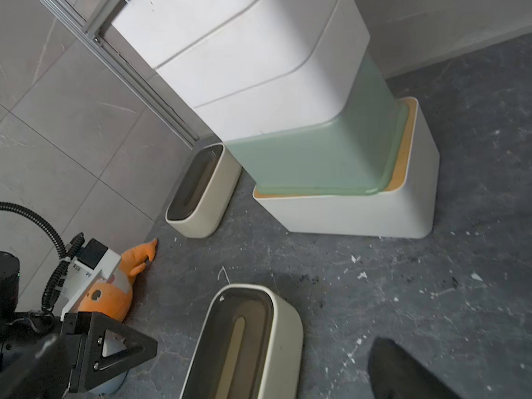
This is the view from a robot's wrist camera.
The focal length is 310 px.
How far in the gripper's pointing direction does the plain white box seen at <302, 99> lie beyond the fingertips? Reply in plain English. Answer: Ignoring sideways offset, the plain white box seen at <302, 99> is ahead of the fingertips along the gripper's axis by 21.1 cm.
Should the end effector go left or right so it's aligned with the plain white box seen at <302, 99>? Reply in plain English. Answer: For alignment with the plain white box seen at <302, 99>, the direction of travel is right.
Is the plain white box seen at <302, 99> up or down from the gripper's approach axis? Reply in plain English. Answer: To aim directly at the plain white box seen at <302, 99>, the end effector must shift, in its own frame, up.
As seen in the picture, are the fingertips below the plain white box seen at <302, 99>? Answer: Yes.
